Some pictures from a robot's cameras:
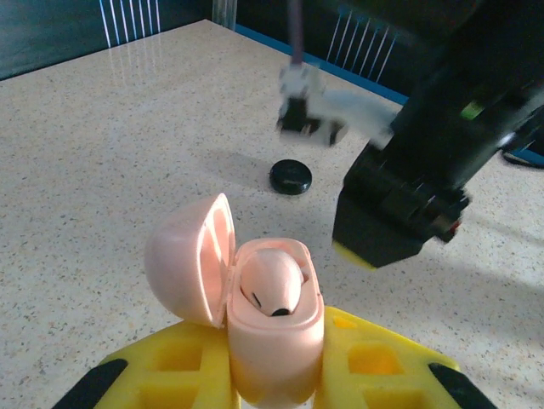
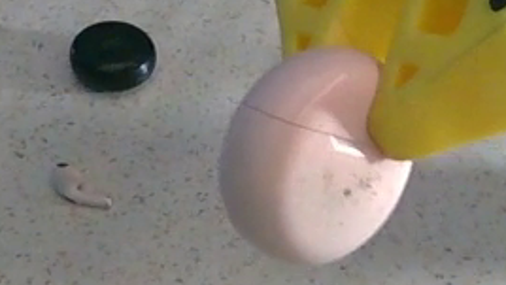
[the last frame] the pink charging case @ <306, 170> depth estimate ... 15 cm.
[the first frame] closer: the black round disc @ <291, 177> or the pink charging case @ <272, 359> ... The pink charging case.
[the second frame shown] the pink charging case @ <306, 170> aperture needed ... 3 cm.
